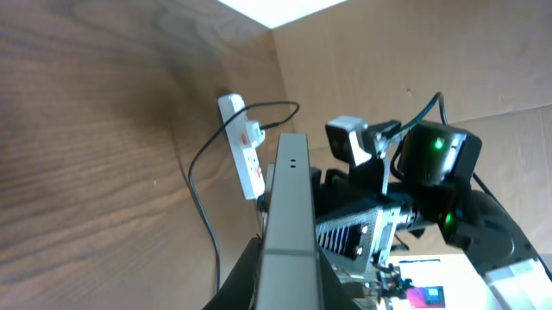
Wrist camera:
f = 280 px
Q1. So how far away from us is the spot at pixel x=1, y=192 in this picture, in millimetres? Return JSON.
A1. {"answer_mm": 210}

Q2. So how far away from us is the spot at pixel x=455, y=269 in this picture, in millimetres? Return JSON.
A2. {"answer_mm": 2390}

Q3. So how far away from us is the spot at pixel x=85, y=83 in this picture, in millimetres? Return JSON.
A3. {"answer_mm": 287}

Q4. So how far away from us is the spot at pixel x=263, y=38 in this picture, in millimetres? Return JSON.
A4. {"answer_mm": 809}

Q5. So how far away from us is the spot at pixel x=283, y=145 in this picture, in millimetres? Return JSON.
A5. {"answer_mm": 124}

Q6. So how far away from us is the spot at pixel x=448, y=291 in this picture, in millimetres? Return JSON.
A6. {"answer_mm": 2439}

